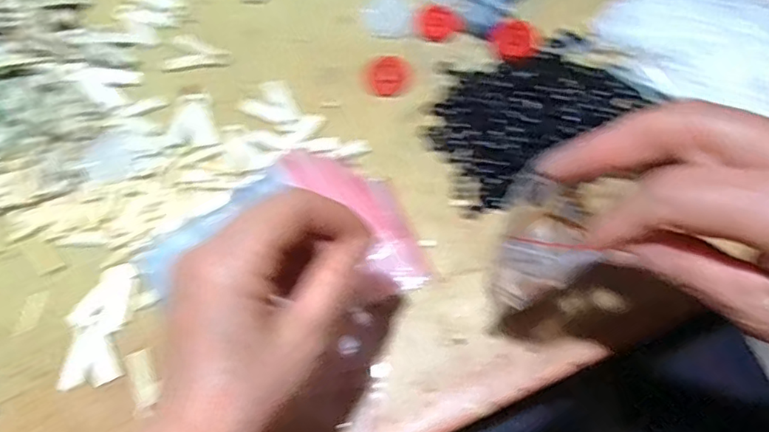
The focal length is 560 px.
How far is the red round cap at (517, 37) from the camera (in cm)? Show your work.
Opposite edges: (489, 39), (538, 39)
Physical size ≈ 3.6 cm
Size in pixels = 538 − 489 = 49 px
Distance from the camera = focal length × physical size / size in pixels = 560 × 3.6 / 49 = 41.1 cm
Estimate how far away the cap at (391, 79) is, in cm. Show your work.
Opposite edges: (365, 76), (411, 76)
Physical size ≈ 3.4 cm
Size in pixels = 411 − 365 = 46 px
Distance from the camera = focal length × physical size / size in pixels = 560 × 3.4 / 46 = 41.4 cm
